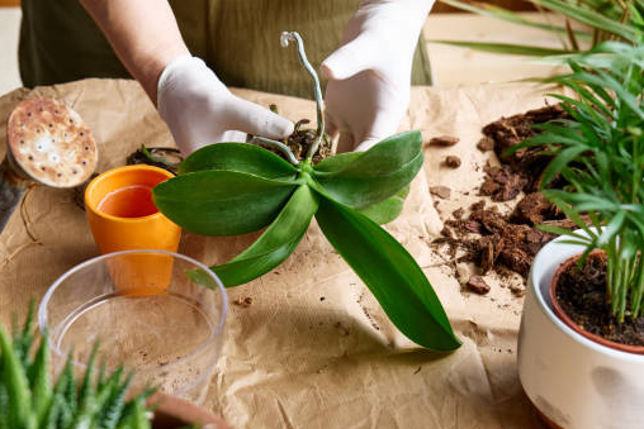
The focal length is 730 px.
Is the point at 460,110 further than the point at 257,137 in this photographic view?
Yes

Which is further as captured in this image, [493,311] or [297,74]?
[297,74]

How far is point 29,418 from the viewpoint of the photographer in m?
0.42

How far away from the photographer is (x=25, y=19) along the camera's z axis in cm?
135

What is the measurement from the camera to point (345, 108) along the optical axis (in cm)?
105

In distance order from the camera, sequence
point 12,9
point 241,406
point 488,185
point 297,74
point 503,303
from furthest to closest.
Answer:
1. point 12,9
2. point 297,74
3. point 488,185
4. point 503,303
5. point 241,406

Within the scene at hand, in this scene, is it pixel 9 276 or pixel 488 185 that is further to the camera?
pixel 488 185

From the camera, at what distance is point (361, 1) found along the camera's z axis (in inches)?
43.0

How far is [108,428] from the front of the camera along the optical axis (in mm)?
471

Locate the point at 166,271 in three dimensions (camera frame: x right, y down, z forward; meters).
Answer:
(-0.15, 0.06, 0.72)

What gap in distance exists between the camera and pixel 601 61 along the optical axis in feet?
1.87

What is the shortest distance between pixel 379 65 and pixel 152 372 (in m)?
0.55

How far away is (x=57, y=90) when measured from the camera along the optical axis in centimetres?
111

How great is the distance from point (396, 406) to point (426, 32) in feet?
5.66

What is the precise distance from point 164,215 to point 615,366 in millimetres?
472

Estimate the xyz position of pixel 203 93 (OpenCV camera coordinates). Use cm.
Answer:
(-15, -16, 94)

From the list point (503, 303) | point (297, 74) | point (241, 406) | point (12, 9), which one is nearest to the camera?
point (241, 406)

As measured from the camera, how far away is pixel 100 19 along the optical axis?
101 cm

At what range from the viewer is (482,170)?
1.05 metres

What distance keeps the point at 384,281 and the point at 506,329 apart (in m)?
0.16

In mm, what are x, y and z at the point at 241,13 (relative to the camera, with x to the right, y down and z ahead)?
(-130, -325, 1172)

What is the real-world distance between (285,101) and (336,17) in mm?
191

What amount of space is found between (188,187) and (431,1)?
1.83 ft
